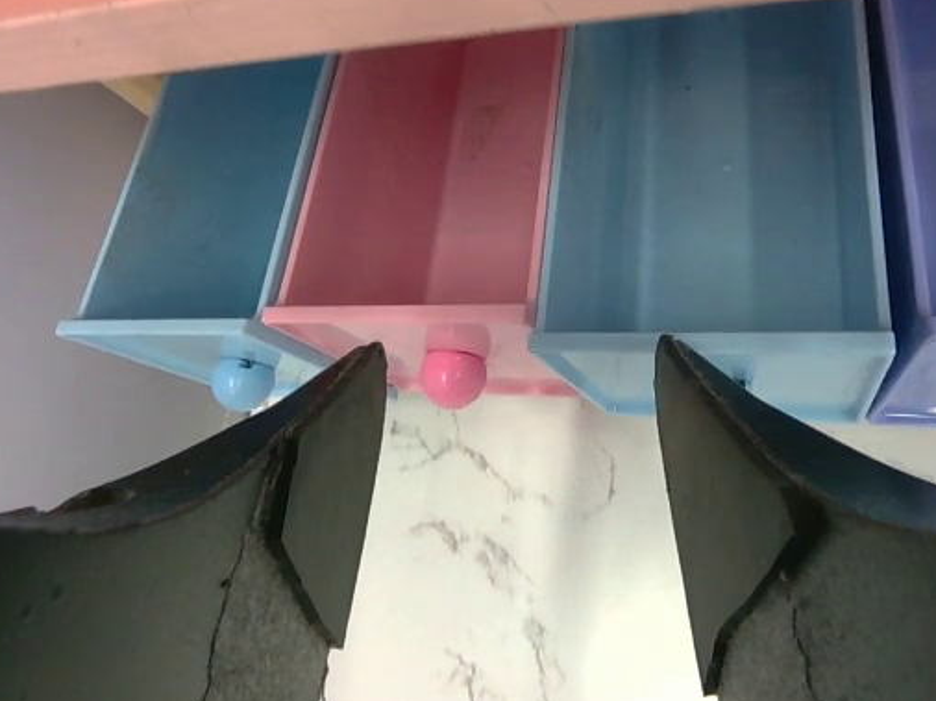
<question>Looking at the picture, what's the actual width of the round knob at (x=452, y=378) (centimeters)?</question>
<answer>1.8</answer>
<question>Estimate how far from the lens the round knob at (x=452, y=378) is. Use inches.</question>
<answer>7.5</answer>
